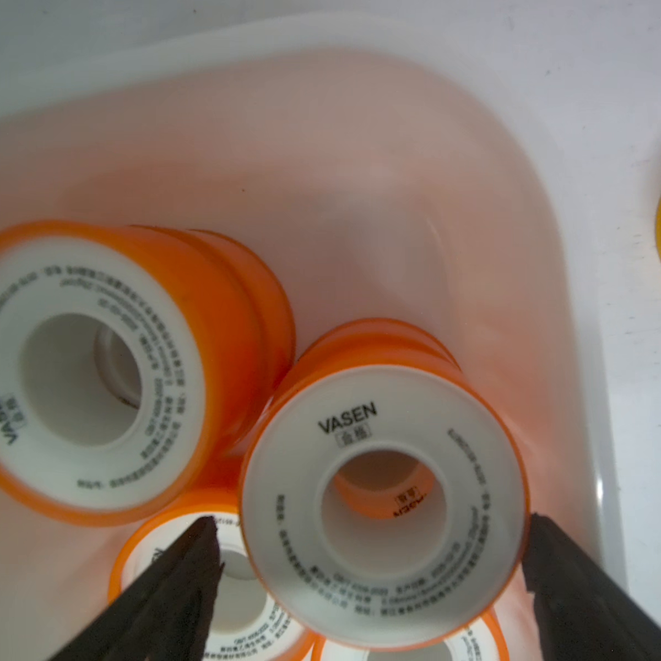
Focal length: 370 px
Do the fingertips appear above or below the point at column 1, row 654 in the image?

In the image, the fingertips are above the point at column 1, row 654.

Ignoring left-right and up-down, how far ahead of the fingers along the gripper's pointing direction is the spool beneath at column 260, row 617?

0.9 cm or so.

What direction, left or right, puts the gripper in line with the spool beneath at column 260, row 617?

Hmm, left.

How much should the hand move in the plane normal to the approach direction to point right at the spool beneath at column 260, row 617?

Move 4.2 cm left and 5.3 cm down.

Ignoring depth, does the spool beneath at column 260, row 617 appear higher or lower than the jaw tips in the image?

In the image, the spool beneath at column 260, row 617 appears lower than the jaw tips.

